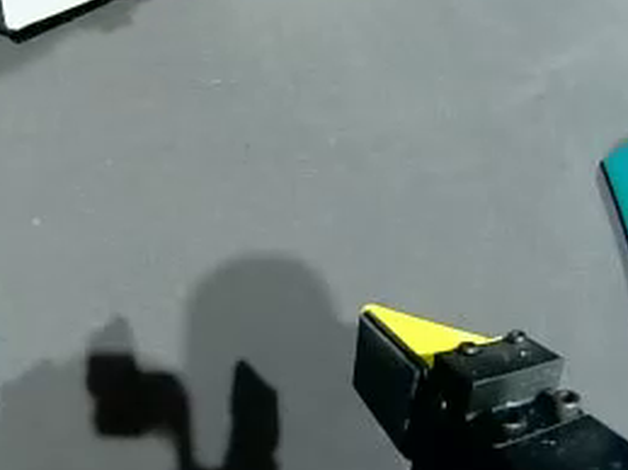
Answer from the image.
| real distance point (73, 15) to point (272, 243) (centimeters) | 18 |
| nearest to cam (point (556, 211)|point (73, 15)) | point (73, 15) |
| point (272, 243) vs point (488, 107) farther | point (488, 107) |
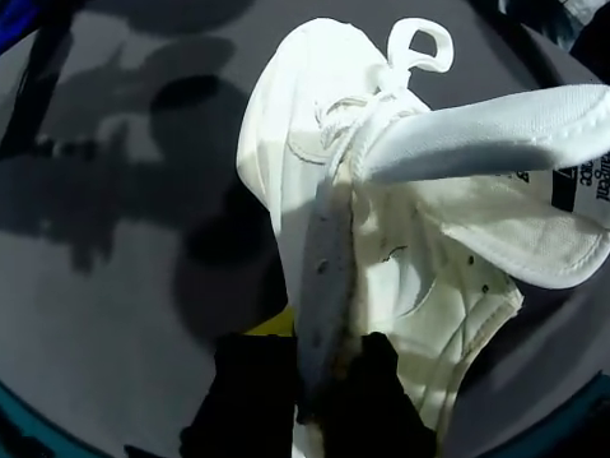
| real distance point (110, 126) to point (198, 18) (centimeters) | 14 |
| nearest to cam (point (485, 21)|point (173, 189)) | point (173, 189) |
